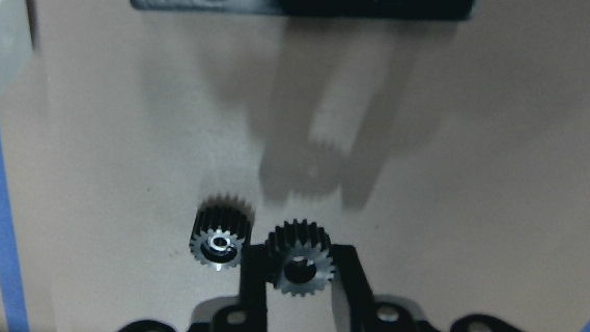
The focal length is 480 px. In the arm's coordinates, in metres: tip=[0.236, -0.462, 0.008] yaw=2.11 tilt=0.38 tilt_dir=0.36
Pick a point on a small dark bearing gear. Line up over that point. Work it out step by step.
Small dark bearing gear: pixel (297, 264)
Going straight down, the gripper lands at: (298, 275)
Error right in the picture ~ 0.000 m
Error up in the picture ~ 0.009 m
Picture right, in the arm's axes = (cos(yaw), sin(yaw)) = (cos(2.11), sin(2.11)) = (-0.513, 0.858)
Picture up, in the arm's axes = (-sin(yaw), cos(yaw)) = (-0.858, -0.513)
Move = error right * picture right + error up * picture up = 0.000 * (-0.513, 0.858) + 0.009 * (-0.858, -0.513) = (-0.008, -0.005) m
New position = tip + move = (0.236, -0.462) + (-0.008, -0.005) = (0.228, -0.467) m
Distance to move = sqrt((-0.008)**2 + (-0.005)**2) = 0.009 m
Lined up already (within 0.02 m)? 0.009 < 0.02, so yes
